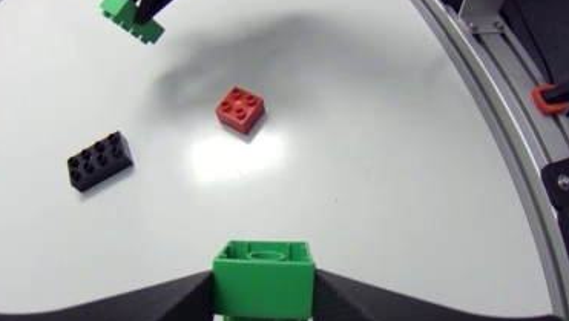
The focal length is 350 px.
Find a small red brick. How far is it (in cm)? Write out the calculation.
Location: (240, 111)
Edge pixels: (223, 101), (258, 118)
Span in pixels = sqrt((258 - 223)^2 + (118 - 101)^2) = 39 px
True span ≈ 3.4 cm
Depth = focal length * true span / span in pixels = 350 * 3.4 / 39 = 30.5 cm
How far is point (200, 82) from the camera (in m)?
0.345
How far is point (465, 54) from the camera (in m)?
0.288
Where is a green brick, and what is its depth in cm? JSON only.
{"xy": [117, 6], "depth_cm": 25.6}
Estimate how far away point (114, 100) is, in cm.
35.3
